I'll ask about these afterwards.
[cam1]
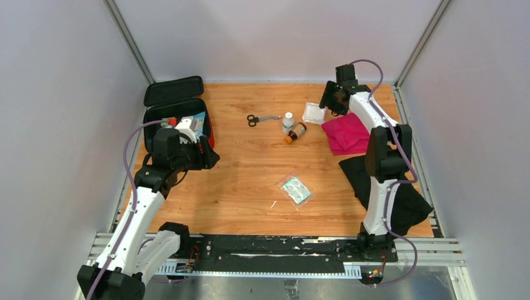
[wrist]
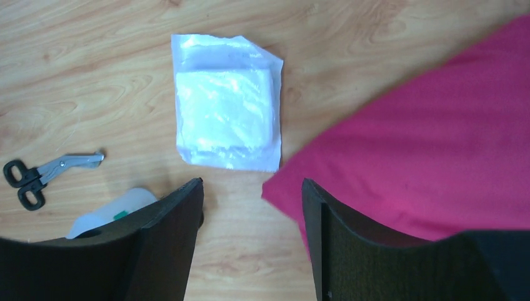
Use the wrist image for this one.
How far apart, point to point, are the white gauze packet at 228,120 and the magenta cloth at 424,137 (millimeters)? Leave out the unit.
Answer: 144
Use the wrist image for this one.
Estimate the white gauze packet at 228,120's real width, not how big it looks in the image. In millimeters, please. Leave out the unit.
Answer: 88
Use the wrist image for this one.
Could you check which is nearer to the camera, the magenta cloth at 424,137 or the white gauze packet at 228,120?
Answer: magenta cloth
